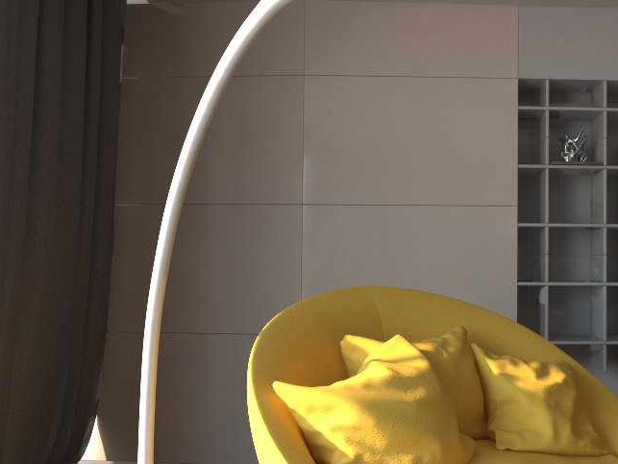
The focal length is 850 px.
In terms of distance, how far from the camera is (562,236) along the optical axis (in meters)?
4.78

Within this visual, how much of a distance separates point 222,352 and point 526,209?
1.88 m

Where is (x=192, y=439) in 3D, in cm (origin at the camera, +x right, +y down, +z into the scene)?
(-61, 111, 474)

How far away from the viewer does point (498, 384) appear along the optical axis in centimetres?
294

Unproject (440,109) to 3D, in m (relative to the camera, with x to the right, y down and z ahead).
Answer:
(0.71, -0.67, 4.53)

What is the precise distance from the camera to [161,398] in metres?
4.80

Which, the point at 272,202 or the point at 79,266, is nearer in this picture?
the point at 79,266

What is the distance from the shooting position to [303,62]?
15.2 feet

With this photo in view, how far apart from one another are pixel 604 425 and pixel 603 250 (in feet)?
5.19

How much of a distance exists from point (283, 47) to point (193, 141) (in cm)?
229

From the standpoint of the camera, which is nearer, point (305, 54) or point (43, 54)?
point (43, 54)

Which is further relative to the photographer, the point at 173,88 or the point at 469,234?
the point at 173,88

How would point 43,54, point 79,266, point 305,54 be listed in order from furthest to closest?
point 305,54
point 79,266
point 43,54

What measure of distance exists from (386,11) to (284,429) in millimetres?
2800

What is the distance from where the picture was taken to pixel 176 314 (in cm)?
479

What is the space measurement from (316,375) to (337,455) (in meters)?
0.46

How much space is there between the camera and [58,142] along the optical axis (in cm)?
381

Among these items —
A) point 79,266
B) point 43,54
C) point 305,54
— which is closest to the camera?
point 43,54

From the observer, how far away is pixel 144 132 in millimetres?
4880

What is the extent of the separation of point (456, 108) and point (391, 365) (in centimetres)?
216

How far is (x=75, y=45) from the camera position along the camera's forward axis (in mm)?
4075

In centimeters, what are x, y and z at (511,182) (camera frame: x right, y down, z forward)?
(109, -27, 447)

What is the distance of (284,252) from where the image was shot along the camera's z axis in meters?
4.63
